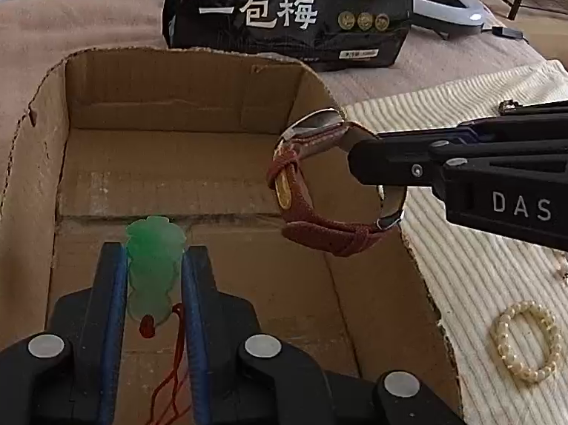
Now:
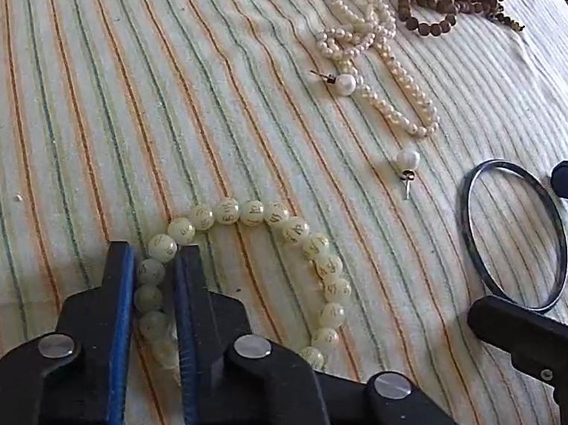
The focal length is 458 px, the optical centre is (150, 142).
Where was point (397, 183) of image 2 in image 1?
[562, 280]
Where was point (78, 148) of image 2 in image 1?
[459, 285]
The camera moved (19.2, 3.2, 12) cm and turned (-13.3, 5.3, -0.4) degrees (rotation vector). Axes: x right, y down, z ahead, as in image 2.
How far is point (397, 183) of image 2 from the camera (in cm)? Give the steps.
Match in image 1: (562, 280)
Lens distortion: too large to triangulate
Depth by eye ≈ 14.5 cm
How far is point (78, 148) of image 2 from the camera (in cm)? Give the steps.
Match in image 1: (459, 285)
Lens distortion: too large to triangulate
Depth by eye ≈ 13.9 cm
